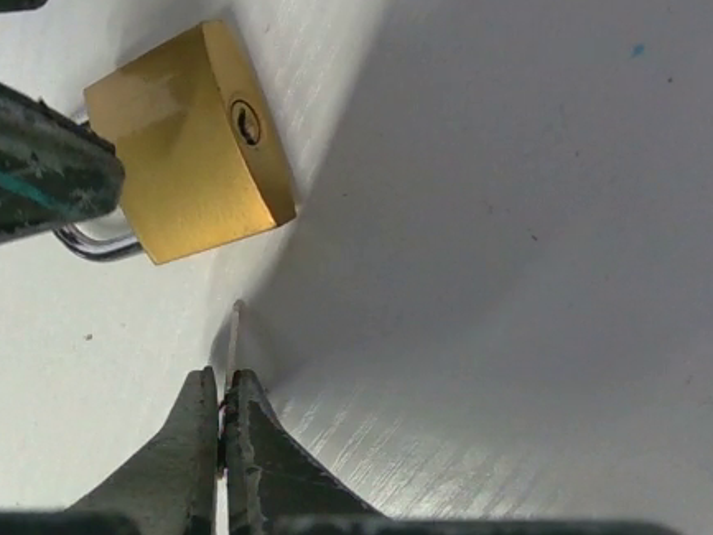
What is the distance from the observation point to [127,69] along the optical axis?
0.405ft

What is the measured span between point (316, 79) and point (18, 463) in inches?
5.72

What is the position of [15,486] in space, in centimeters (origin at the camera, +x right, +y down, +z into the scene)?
(-10.2, 6.6, 19.7)

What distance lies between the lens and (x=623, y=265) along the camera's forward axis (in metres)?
0.115

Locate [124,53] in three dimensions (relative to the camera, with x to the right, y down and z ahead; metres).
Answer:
(-0.046, -0.042, 0.136)

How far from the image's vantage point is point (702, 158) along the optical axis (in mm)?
107

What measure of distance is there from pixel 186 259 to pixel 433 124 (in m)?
0.058

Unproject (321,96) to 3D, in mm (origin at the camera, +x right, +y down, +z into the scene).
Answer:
(-6, -29, 124)

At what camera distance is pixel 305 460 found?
9.5 cm

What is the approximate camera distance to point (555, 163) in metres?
0.114

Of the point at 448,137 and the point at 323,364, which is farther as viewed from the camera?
the point at 323,364

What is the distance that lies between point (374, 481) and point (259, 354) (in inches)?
1.36

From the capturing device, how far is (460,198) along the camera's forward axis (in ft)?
0.397

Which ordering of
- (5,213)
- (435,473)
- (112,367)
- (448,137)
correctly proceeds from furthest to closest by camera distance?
(112,367), (435,473), (448,137), (5,213)

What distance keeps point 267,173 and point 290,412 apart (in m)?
0.052

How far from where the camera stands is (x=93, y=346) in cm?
16.5

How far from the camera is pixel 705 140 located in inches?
4.18

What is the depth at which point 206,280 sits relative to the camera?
145 millimetres

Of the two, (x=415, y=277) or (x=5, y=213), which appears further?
(x=415, y=277)

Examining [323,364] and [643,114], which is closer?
[643,114]

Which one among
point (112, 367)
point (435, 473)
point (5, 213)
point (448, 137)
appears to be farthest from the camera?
point (112, 367)

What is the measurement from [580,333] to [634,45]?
0.142 feet
